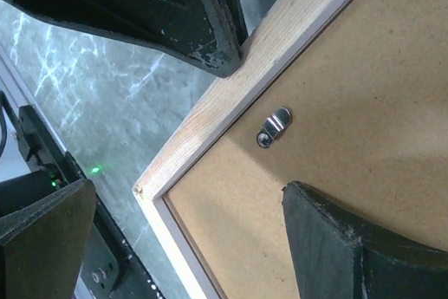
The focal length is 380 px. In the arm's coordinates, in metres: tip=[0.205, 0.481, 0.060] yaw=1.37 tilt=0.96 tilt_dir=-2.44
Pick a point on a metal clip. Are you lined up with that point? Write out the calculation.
Metal clip: pixel (276, 123)
Spot straight below the gripper: (245, 166)
Gap right in the image: about 0.017 m
Gap up in the image: about 0.024 m
Image right, in the arm's axes = (cos(yaw), sin(yaw)) = (cos(1.37), sin(1.37)) = (0.199, 0.980)
Image up, in the arm's axes = (-sin(yaw), cos(yaw)) = (-0.980, 0.199)
Move = gap right * image right + gap up * image up = 0.017 * (0.199, 0.980) + 0.024 * (-0.980, 0.199) = (-0.020, 0.021) m
New position = tip + move = (0.205, 0.481) + (-0.020, 0.021) = (0.185, 0.502) m
Length of the move = sqrt((-0.020)^2 + 0.021^2) = 0.029 m
Lined up (within 0.02 m)? 0.029 >= 0.02, so no
